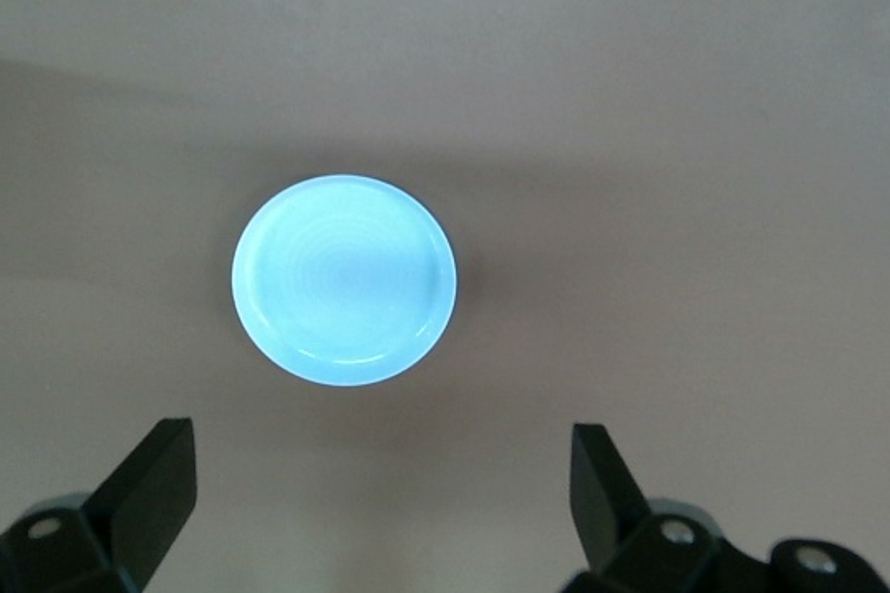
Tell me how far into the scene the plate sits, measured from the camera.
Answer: 54.9cm.
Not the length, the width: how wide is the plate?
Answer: 18.9cm.
